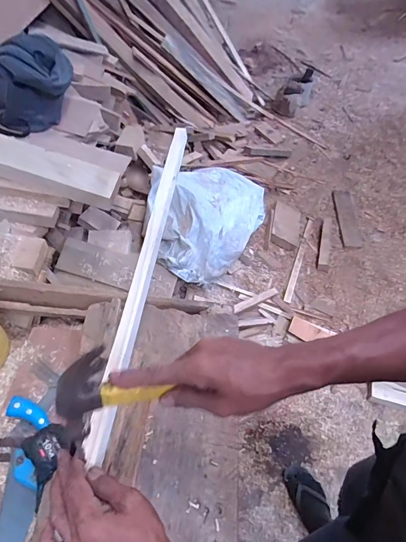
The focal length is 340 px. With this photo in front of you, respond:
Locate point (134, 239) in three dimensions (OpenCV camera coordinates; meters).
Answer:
(-0.286, -0.124, 1.419)

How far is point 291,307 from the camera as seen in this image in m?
1.55

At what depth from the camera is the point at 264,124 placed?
7.429ft

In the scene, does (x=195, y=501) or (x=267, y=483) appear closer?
(x=195, y=501)

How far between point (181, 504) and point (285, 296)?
1.13 meters

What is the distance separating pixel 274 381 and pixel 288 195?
1.83 meters

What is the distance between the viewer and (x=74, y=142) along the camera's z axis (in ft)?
4.16

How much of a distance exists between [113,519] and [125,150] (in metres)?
1.40

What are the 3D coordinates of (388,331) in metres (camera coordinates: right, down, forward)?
(0.188, 0.063, 0.352)

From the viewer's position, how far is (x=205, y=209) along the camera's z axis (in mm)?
1329

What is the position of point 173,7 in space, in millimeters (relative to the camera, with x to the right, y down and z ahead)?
(-143, -1217, 1719)

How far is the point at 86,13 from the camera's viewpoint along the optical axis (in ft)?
4.84

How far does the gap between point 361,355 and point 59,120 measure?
4.206ft

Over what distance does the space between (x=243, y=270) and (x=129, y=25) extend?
1235mm

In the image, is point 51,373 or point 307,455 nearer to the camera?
point 51,373

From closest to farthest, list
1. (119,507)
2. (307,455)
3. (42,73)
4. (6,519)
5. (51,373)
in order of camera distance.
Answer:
(119,507) < (6,519) < (51,373) < (42,73) < (307,455)

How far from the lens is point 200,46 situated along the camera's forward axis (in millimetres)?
1876

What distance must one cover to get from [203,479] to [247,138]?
201.0 centimetres

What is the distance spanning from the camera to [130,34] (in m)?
1.69

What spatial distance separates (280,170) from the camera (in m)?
2.09

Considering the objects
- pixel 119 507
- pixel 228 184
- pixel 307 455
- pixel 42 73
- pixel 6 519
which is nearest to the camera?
pixel 119 507

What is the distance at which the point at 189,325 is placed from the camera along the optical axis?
2.604ft

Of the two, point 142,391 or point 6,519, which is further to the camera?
point 6,519
